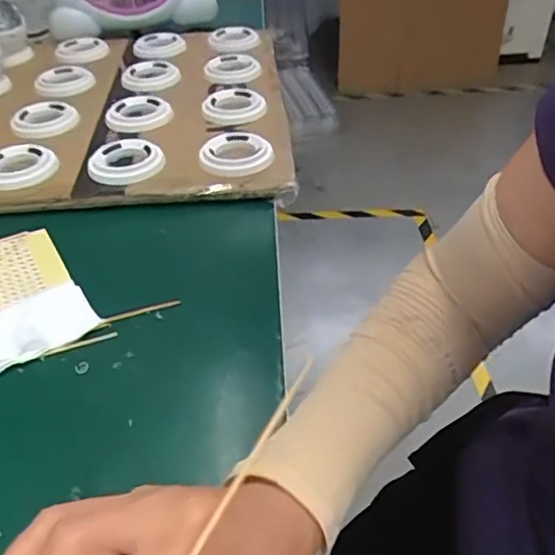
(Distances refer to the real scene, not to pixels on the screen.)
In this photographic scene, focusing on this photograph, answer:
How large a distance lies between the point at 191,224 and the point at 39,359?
0.22 metres

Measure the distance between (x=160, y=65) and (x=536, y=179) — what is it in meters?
0.64

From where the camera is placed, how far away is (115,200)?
551 mm

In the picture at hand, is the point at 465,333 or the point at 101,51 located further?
the point at 101,51

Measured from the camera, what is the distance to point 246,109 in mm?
667

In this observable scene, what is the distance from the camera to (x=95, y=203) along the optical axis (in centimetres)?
54.8

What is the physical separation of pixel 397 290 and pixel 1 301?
29.8 cm

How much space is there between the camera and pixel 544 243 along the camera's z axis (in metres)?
0.31

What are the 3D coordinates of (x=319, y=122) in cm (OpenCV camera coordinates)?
(19.5, -72.0, 272.5)

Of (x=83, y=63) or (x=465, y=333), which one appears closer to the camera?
(x=465, y=333)

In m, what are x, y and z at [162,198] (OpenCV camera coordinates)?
(-0.107, -0.074, 0.547)

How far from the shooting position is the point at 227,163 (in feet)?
1.84

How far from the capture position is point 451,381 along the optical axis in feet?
1.18

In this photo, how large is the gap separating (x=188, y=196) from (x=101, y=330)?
172 millimetres

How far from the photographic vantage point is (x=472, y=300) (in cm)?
35.0

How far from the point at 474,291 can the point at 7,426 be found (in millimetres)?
306

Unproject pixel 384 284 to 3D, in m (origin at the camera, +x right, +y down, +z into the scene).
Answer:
(0.368, 0.024, 2.020)

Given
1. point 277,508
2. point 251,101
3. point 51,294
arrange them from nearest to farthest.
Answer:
point 277,508 → point 51,294 → point 251,101

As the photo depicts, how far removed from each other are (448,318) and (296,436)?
0.388 ft

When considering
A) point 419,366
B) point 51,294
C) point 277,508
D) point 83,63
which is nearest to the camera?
point 277,508

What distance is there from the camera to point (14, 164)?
0.59 metres

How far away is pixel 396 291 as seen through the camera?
371 millimetres

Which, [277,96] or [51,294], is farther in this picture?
[277,96]
